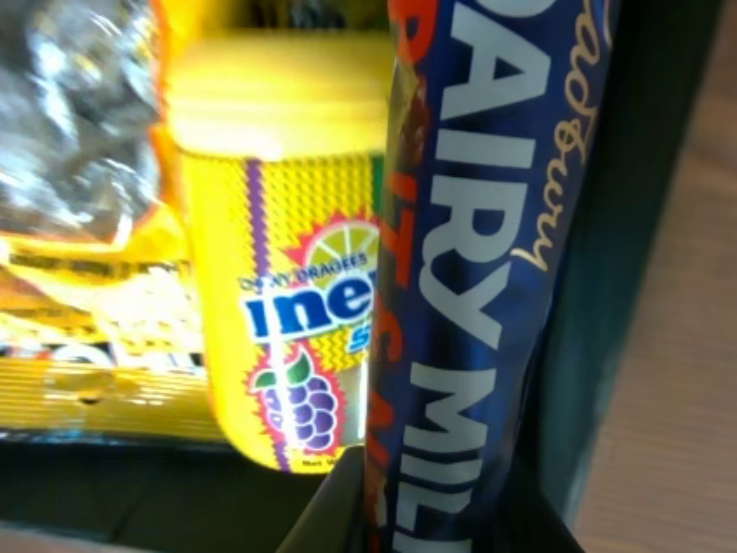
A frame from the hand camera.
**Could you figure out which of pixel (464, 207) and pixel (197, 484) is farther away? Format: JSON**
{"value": "pixel (197, 484)"}

